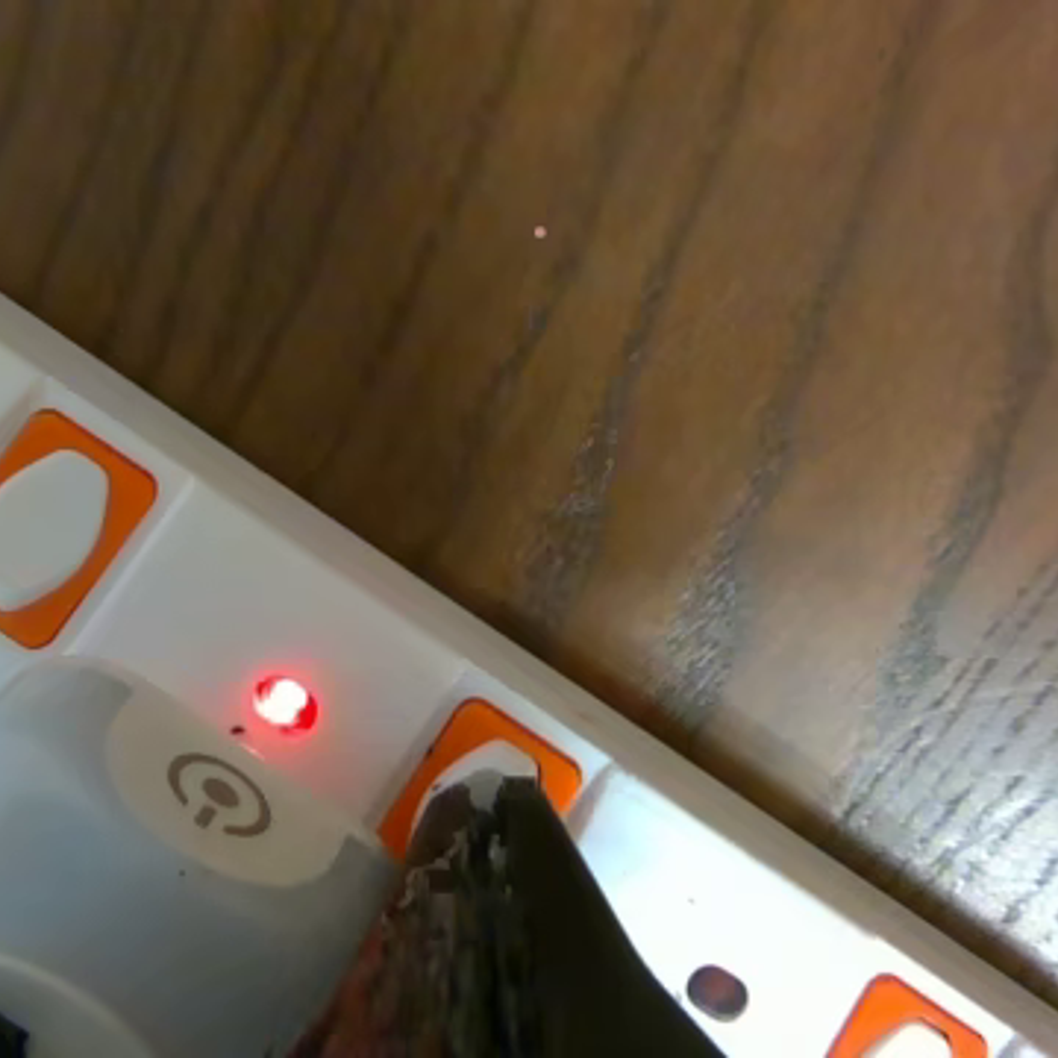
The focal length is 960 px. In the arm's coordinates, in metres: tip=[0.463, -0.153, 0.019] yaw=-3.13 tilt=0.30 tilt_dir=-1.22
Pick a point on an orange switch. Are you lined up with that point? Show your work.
Orange switch: pixel (459, 753)
Where the gripper would land: (467, 758)
Offset right in the picture ≈ 0.001 m
Offset up in the picture ≈ 0.009 m
Picture right, in the arm's axes = (cos(yaw), sin(yaw)) = (cos(-3.13), sin(-3.13)) = (-1.000, -0.012)
Picture up, in the arm's axes = (-sin(yaw), cos(yaw)) = (0.012, -1.000)
Move = offset right · picture right + offset up · picture up = 0.001 · (-1.000, -0.012) + 0.009 · (0.012, -1.000) = (-0.001, -0.009) m
Goal = tip + move = (0.463, -0.153) + (-0.001, -0.009) = (0.462, -0.162) m
Distance to move = √((-0.001)² + (-0.009)²) = 0.009 m
Lined up (within 0.02 m)? 0.009 < 0.02, so yes
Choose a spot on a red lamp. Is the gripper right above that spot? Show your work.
Red lamp: pixel (283, 703)
Where the gripper would land: (467, 758)
Offset right in the picture ≈ -0.017 m
Offset up in the picture ≈ 0.015 m
Picture right, in the arm's axes = (cos(yaw), sin(yaw)) = (cos(-3.13), sin(-3.13)) = (-1.000, -0.012)
Picture up, in the arm's axes = (-sin(yaw), cos(yaw)) = (0.012, -1.000)
Move = offset right · picture right + offset up · picture up = -0.017 · (-1.000, -0.012) + 0.015 · (0.012, -1.000) = (0.017, -0.015) m
Goal = tip + move = (0.463, -0.153) + (0.017, -0.015) = (0.480, -0.168) m
Distance to move = √(0.017² + (-0.015)²) = 0.023 m
Lined up (within 0.02 m)? 0.023 ≥ 0.02, so no
